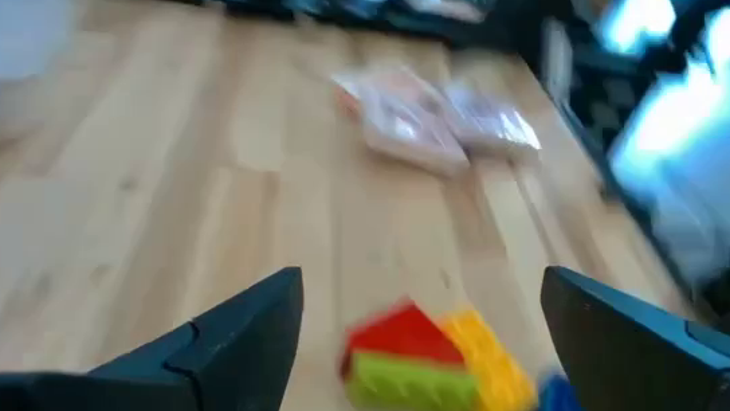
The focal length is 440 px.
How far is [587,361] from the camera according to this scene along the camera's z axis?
0.085 metres

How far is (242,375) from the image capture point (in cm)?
7.2

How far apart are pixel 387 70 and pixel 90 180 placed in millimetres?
296

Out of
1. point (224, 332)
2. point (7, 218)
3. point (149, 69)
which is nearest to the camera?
point (224, 332)

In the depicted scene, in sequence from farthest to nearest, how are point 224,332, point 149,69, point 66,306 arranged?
point 149,69, point 66,306, point 224,332

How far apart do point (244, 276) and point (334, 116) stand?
0.659ft

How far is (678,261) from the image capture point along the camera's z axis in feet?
1.169

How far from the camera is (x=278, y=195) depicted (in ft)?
1.090

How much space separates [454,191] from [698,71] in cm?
50.7

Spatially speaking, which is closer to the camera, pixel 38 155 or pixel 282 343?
pixel 282 343

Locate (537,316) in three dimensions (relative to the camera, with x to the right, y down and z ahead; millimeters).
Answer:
(120, 77, 294)

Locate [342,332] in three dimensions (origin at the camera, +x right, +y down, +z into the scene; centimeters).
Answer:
(-1.3, 7.6, 26.0)

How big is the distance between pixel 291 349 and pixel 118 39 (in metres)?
0.464

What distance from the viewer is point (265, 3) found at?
0.530m

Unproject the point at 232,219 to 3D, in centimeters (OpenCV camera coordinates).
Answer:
(-9.1, 1.0, 30.8)

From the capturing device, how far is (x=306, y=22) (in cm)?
55.0

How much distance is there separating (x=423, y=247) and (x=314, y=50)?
0.301m

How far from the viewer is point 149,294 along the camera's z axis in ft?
0.840

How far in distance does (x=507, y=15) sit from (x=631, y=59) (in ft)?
0.702

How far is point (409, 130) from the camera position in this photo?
36.7 centimetres

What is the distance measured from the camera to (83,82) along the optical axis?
0.387 metres

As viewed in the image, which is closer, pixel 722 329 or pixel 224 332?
pixel 224 332

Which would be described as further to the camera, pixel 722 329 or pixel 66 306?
pixel 722 329
